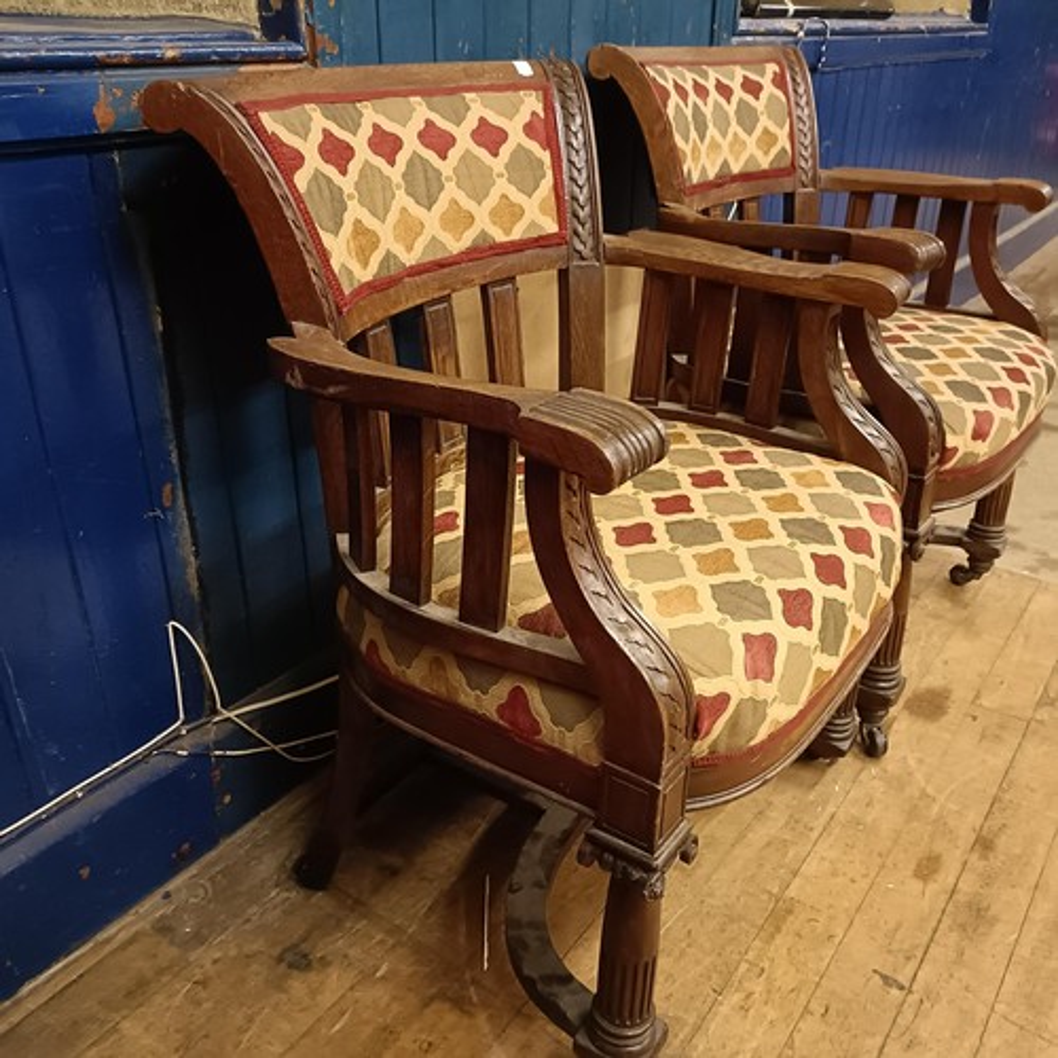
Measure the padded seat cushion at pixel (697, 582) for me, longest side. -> 0.51m.
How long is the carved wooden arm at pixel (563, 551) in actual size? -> 0.54m.
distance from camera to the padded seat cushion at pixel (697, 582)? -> 1.52m.
